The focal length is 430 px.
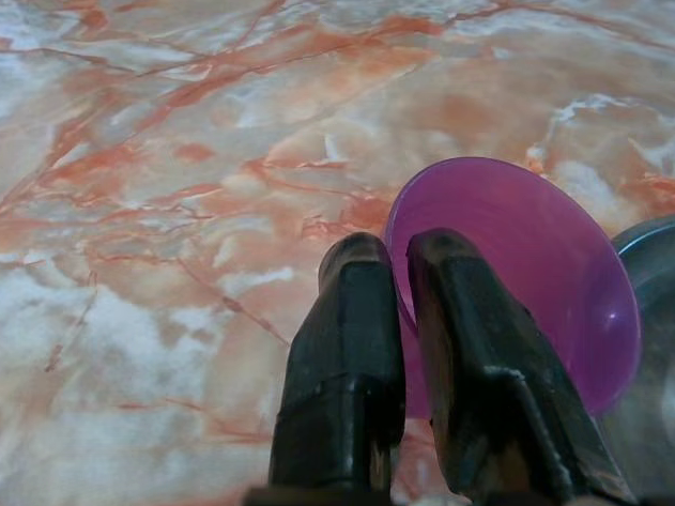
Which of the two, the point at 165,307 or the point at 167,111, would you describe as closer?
the point at 165,307

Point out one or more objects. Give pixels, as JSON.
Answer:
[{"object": "translucent purple cup", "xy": [530, 275]}]

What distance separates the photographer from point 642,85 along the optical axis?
1.142ft

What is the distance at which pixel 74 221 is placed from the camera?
249mm

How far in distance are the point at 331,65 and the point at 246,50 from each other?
0.271 ft

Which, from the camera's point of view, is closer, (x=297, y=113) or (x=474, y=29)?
(x=297, y=113)

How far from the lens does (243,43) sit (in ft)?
1.311

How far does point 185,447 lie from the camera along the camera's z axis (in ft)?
0.553

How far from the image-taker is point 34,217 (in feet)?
0.823

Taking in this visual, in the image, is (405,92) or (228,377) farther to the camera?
(405,92)

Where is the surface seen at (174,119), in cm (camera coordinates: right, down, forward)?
(-12.0, -9.9, 31.7)

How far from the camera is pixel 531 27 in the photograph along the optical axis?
421 mm

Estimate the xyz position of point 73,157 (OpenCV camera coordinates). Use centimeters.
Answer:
(-17.8, -6.4, 28.8)

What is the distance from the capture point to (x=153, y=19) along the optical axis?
439mm

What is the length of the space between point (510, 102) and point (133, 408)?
1.056ft

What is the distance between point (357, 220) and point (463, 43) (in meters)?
0.256

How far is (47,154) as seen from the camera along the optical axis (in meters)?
0.291

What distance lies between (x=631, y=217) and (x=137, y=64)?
39.8 cm
